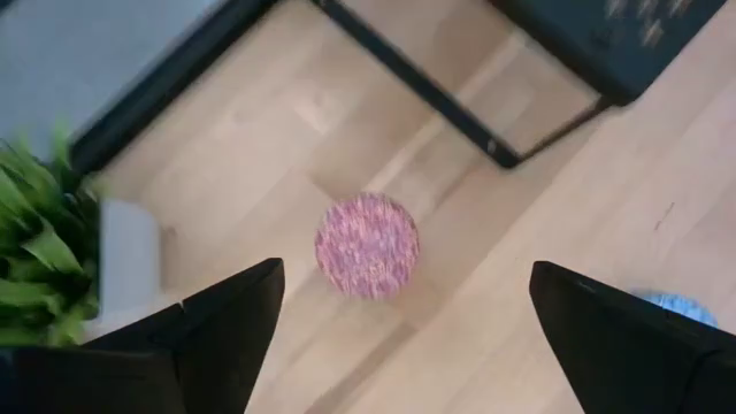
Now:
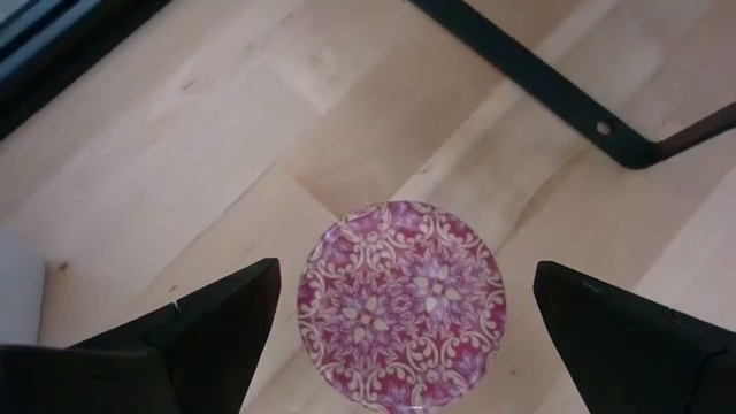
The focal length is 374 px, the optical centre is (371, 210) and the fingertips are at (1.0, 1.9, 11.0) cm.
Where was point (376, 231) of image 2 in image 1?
[355, 212]
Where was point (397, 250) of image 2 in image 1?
[366, 224]
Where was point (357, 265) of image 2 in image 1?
[345, 232]
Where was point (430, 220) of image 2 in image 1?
[382, 206]
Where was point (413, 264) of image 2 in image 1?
[375, 232]
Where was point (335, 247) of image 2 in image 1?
[332, 221]
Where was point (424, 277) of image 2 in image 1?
[380, 239]
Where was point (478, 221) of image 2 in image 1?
[415, 203]
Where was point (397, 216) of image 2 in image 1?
[365, 204]
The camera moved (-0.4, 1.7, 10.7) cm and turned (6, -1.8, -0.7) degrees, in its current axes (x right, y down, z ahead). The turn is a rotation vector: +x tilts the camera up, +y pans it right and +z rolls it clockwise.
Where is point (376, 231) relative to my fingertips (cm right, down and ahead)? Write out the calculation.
Match in image 1: (355, 212)
Lens distortion: small, but the shift is too small to rely on once the turn is undone
Depth ≈ 11.2 cm
Right of the camera = (x - centre x) × depth / focal length = (376 - 371) × 11.2 / 374 = 0.1 cm
Down from the camera = (y - centre y) × depth / focal length = (231 - 210) × 11.2 / 374 = 0.6 cm
Offset = (right, down, depth) - fingertips = (0.1, 0.6, 11.2) - (1.0, 1.9, 11.0) = (-0.9, -1.3, 0.2) cm
Is that point where the fingertips would close? maybe
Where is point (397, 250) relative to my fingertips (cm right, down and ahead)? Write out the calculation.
Match in image 1: (366, 224)
Lens distortion: small
With the camera's turn undone = (366, 224) rotated by (-6, 1.8, 0.7) degrees = (377, 264)
Shift in x = 377 - 397 = -20 px
Pixels from centre = 377 - 371 = 6 px
Depth = (focal length × move right - pixels from centre × move ahead) / shift = (374 × (-0.4) - 6 × 10.7) / (-20) = (-149.6 - 64.2) / (-20) = -213.8 / (-20) = 10.7 cm
Right of the camera = (x - centre x) × depth / focal length = (397 - 371) × 10.7 / 374 = 0.7 cm
Down from the camera = (y - centre y) × depth / focal length = (250 - 210) × 10.7 / 374 = 1.1 cm
Offset = (right, down, depth) - fingertips = (0.7, 1.1, 10.7) - (1.0, 1.9, 11.0) = (-0.3, -0.8, -0.3) cm
Is that point where the fingertips would close? yes
